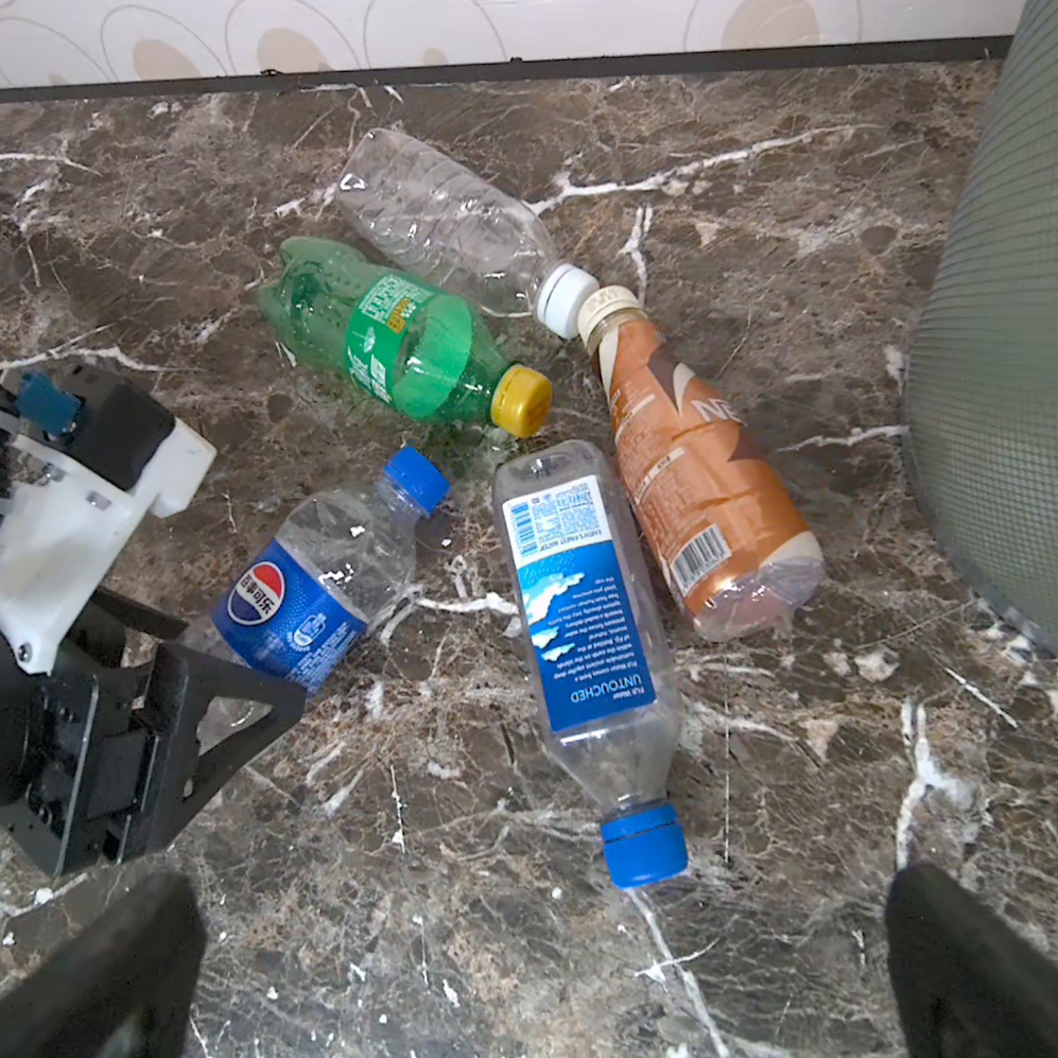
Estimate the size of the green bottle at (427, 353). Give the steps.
True size ~ 15.2 cm
Edge pixels: (278, 279), (546, 413)
Size in the image = sqrt((546 - 278)**2 + (413 - 279)**2) = 300 px
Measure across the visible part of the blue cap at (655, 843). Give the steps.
True size ~ 2.9 cm
Edge pixels: (605, 860), (683, 835)
Size in the image = sqrt((683 - 605)**2 + (860 - 835)**2) = 82 px
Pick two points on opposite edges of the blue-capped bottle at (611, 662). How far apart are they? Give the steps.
True size ~ 5.3 cm
Edge pixels: (532, 679), (669, 650)
Size in the image = sqrt((669 - 532)**2 + (679 - 650)**2) = 140 px
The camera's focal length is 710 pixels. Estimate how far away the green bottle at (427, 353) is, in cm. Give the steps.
Depth = focal length * true size / size in the image = 710 * 15.2 / 300 = 36.0 cm
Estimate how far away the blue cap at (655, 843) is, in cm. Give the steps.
Depth = focal length * true size / size in the image = 710 * 2.9 / 82 = 25.1 cm
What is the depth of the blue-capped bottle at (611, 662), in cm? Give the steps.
Depth = focal length * true size / size in the image = 710 * 5.3 / 140 = 26.9 cm
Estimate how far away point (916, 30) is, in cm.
41.9
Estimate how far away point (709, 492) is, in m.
0.269
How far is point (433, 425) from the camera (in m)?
0.381
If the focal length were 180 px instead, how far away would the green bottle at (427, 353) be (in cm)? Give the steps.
Depth = focal length * true size / size in the image = 180 * 15.2 / 300 = 9.1 cm
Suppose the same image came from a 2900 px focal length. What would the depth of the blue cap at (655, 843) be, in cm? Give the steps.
Depth = focal length * true size / size in the image = 2900 * 2.9 / 82 = 102.6 cm
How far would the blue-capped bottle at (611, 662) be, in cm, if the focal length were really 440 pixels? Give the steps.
Depth = focal length * true size / size in the image = 440 * 5.3 / 140 = 16.7 cm
